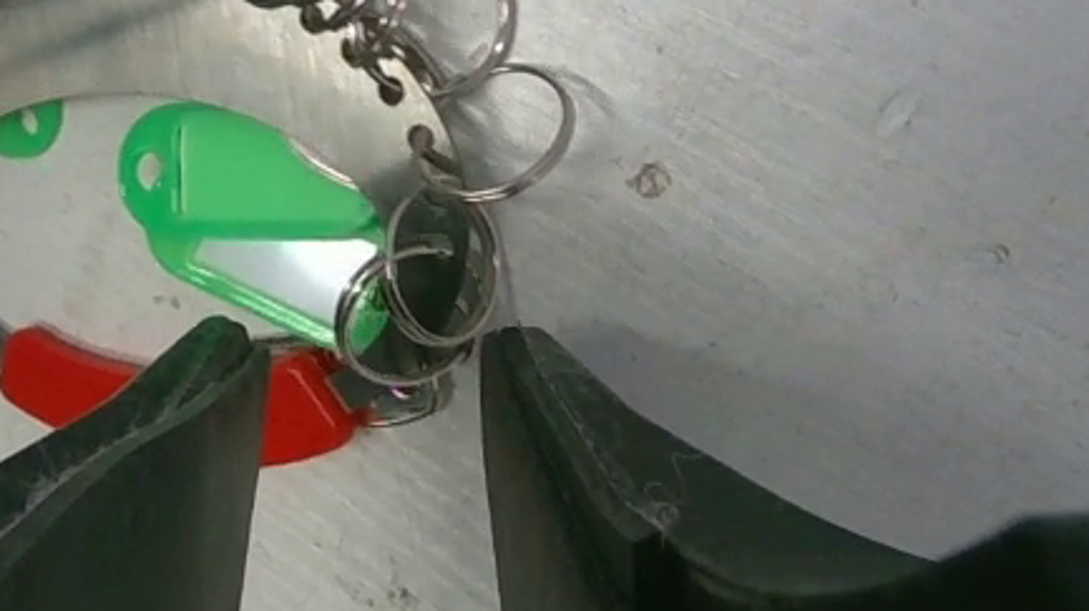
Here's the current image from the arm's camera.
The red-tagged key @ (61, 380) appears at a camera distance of 21 cm.
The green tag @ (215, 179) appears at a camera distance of 18 cm.
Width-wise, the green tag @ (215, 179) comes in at 2 cm.
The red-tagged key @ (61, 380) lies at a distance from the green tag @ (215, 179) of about 6 cm.
